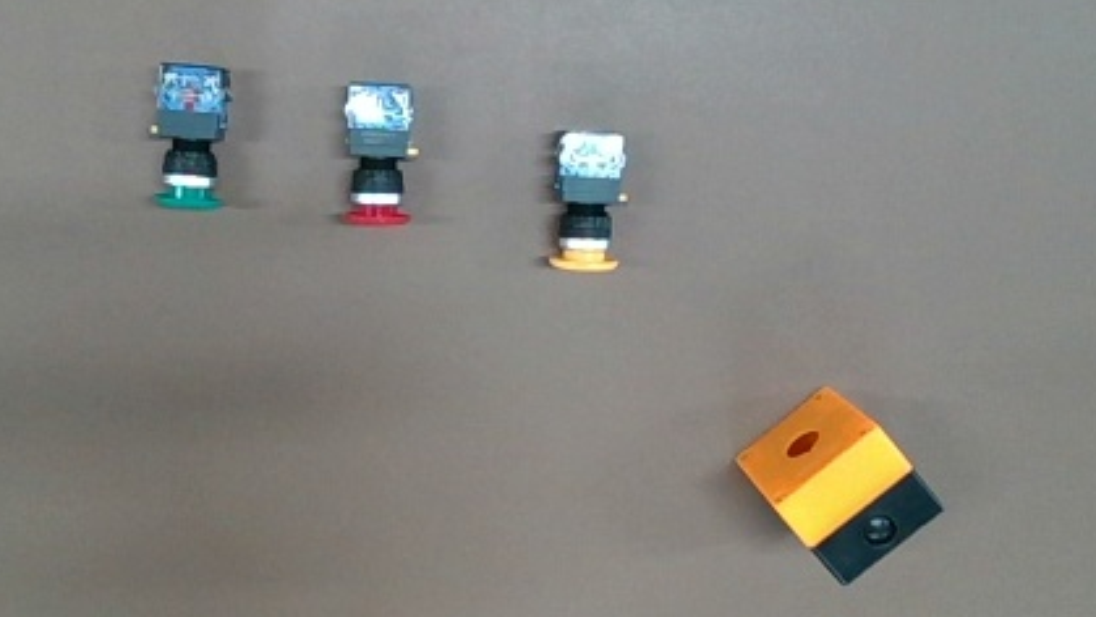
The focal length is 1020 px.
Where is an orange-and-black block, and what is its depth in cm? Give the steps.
Location: (838, 479)
Edges: (786, 418), (893, 547)
Apparent size = √((893 - 786)² + (547 - 418)²) = 168 px
True size ≈ 9.1 cm
Depth = focal length × true size / apparent size = 1020 × 9.1 / 168 = 55.2 cm
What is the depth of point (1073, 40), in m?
0.571
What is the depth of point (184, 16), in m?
0.559
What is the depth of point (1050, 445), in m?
0.622
